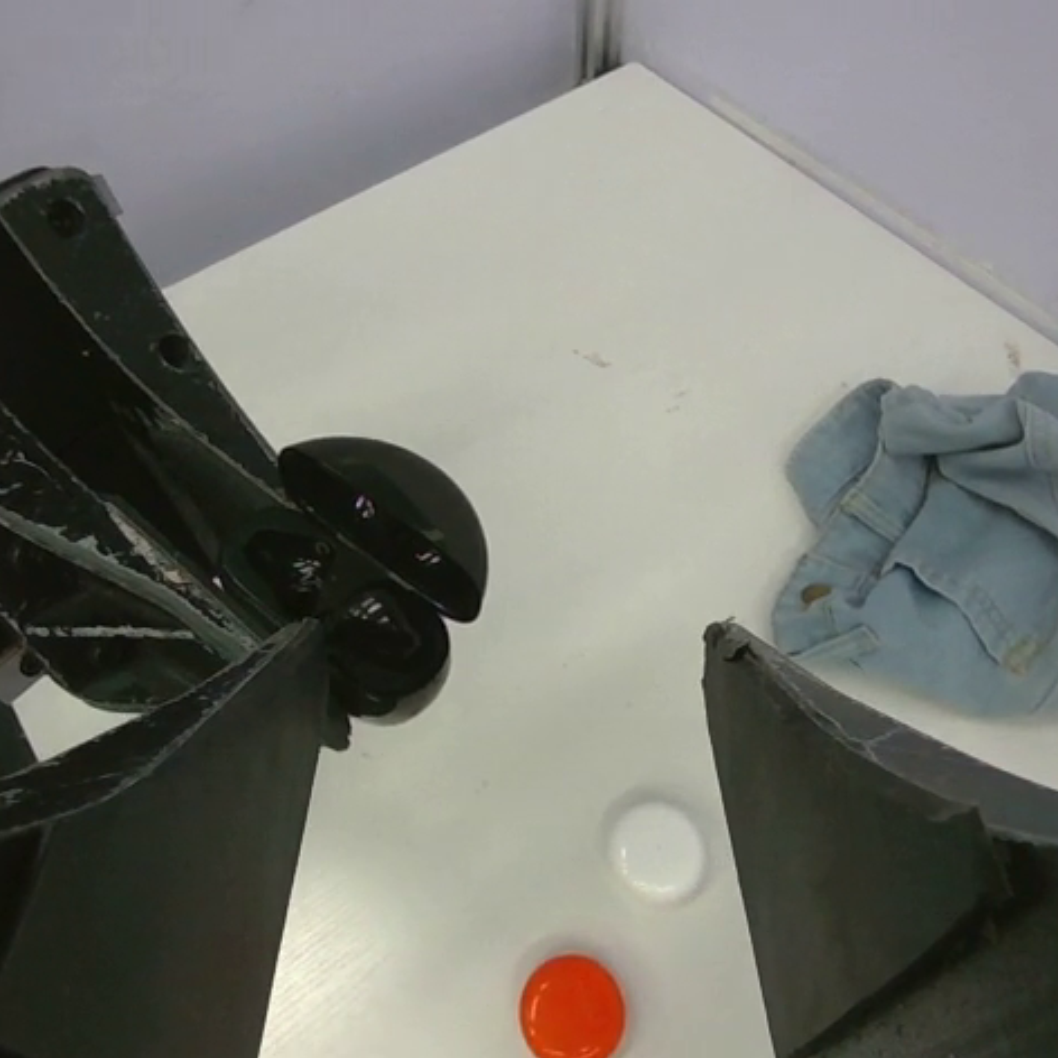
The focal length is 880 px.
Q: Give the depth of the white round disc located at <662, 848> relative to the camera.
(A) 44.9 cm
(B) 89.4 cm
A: (A)
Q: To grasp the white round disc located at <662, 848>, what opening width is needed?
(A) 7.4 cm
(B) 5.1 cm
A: (B)
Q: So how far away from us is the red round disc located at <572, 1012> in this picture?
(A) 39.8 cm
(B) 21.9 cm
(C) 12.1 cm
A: (A)
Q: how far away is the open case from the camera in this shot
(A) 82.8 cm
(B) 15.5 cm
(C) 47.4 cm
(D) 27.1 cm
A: (B)
